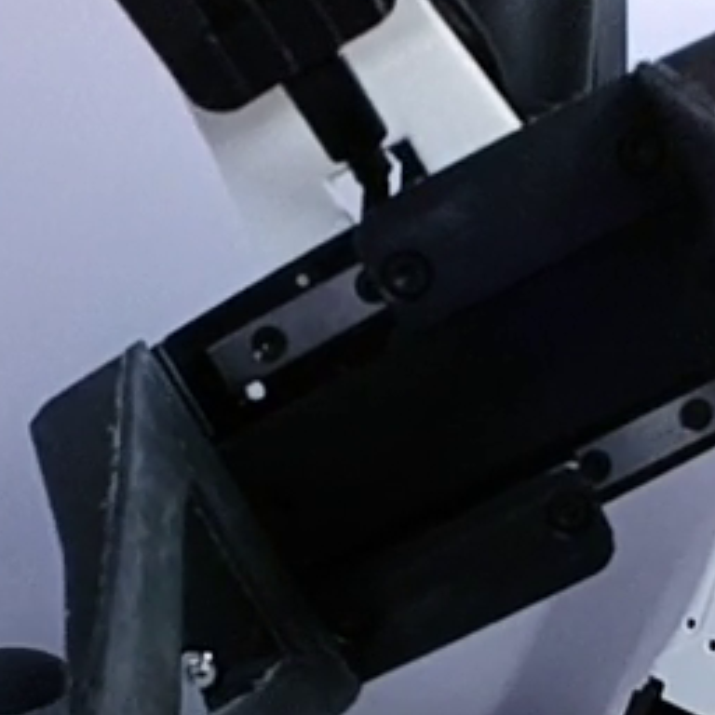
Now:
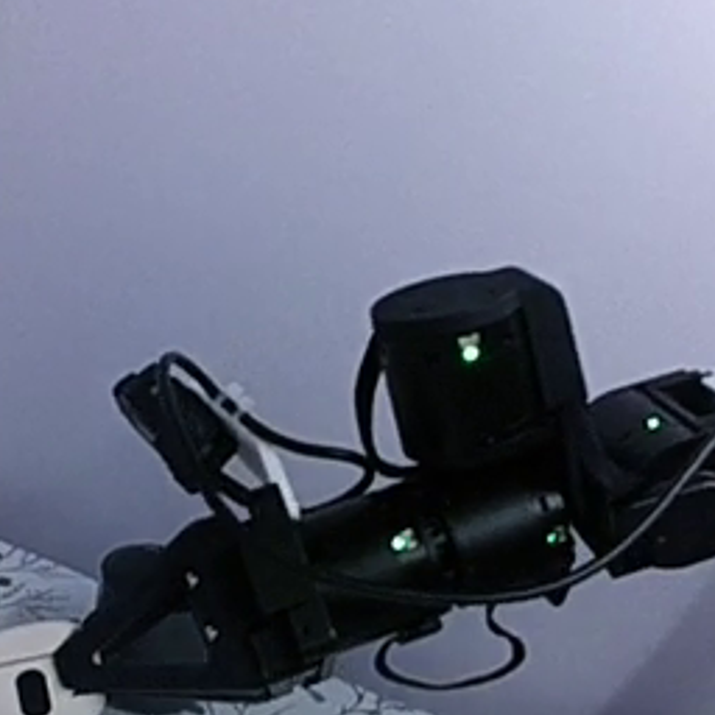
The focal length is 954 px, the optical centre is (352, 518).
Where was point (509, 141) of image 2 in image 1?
hidden
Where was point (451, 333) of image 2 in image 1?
moved
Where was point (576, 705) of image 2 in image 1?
[468, 695]
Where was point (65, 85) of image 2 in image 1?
out of view
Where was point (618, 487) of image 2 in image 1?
moved
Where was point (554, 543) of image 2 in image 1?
moved
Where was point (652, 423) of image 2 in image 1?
moved
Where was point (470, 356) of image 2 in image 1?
moved
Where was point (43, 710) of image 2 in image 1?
moved
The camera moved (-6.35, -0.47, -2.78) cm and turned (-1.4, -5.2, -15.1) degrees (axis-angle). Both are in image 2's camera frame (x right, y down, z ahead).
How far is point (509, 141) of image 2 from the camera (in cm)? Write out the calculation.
Match in image 1: hidden, so can't triangulate
Estimated depth ≈ 63.4 cm
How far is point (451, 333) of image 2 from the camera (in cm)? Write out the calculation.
Match in image 1: it moved, so can't triangulate
Estimated depth ≈ 32.2 cm
